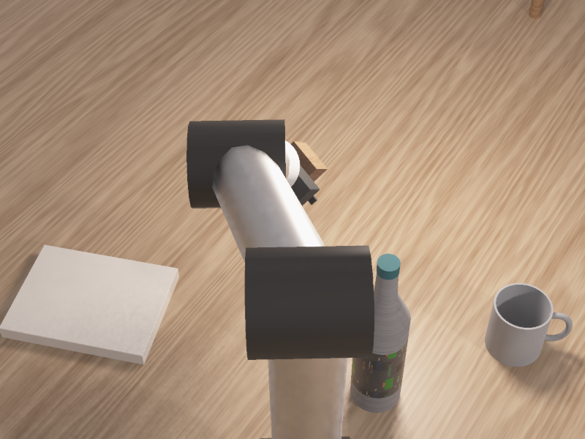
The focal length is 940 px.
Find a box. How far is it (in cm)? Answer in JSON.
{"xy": [91, 304], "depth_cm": 151.5}
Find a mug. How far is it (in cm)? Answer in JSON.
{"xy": [523, 314], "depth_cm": 149.2}
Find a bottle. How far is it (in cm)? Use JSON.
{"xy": [390, 344], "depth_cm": 127.6}
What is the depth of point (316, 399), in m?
0.946
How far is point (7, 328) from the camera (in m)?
1.482
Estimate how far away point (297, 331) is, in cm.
83.3
